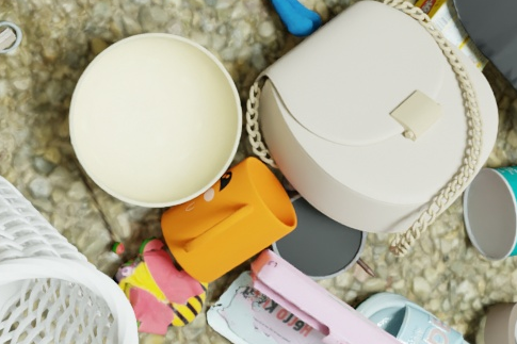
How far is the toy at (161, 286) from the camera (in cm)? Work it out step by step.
Endpoints: (129, 262), (186, 324)
Actual size ≈ 7.7 cm
Size in pixels = sqrt((186 - 129)^2 + (324 - 262)^2) = 84 px
Focal length ≈ 980 px
Distance = focal length * actual size / size in pixels = 980 * 7.7 / 84 = 89.8 cm
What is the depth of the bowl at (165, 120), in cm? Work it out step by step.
Endpoints: (154, 32), (154, 208)
Actual size ≈ 15.7 cm
Size in pixels = 208 - 32 = 176 px
Distance = focal length * actual size / size in pixels = 980 * 15.7 / 176 = 87.4 cm
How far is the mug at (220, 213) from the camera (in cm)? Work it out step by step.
Endpoints: (172, 256), (282, 185)
Actual size ≈ 11.7 cm
Size in pixels = sqrt((282 - 172)^2 + (256 - 185)^2) = 131 px
Distance = focal length * actual size / size in pixels = 980 * 11.7 / 131 = 87.5 cm
